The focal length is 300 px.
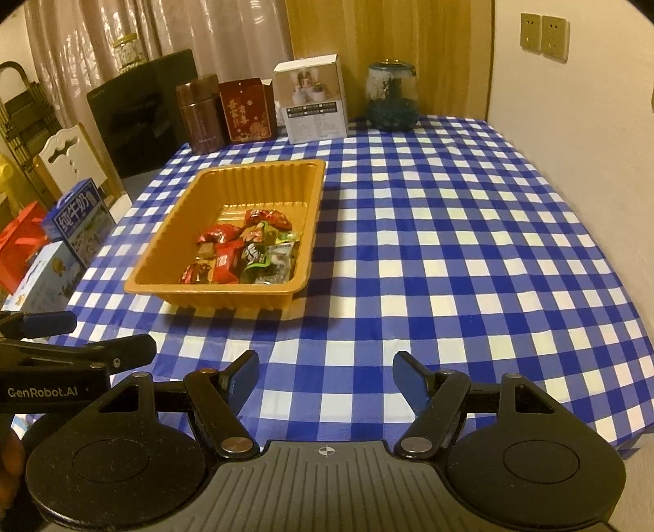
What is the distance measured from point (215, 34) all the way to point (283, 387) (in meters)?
1.704

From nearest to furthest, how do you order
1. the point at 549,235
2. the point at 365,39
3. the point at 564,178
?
the point at 549,235, the point at 564,178, the point at 365,39

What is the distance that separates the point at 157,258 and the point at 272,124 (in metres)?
0.481

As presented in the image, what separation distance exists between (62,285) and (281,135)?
793 mm

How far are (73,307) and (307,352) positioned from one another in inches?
15.92

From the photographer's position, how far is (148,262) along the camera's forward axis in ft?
1.092

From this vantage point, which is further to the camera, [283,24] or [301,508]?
[283,24]

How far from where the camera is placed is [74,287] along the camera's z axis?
0.730 meters

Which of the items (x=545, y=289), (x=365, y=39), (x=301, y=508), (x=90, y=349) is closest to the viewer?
(x=301, y=508)

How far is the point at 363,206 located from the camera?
1.493 ft

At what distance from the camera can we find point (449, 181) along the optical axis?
0.484 metres

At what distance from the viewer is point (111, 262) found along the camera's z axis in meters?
0.437

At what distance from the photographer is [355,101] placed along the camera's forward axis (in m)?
0.693

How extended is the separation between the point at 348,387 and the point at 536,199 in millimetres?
457

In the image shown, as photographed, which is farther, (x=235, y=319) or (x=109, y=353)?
(x=235, y=319)

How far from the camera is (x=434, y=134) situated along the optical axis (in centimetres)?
62.6

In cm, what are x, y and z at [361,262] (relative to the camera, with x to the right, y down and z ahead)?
(4.5, -2.6, 37.6)

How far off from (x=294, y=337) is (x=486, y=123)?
2.517 ft

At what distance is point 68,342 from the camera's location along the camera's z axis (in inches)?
12.96

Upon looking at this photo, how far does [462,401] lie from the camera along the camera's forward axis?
0.237 feet

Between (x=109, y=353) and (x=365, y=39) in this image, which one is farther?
(x=365, y=39)

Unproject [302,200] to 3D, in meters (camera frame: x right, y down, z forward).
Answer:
(-0.038, -0.135, 0.488)

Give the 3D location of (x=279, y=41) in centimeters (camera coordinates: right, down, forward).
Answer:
(-23.3, -121.3, 117.0)
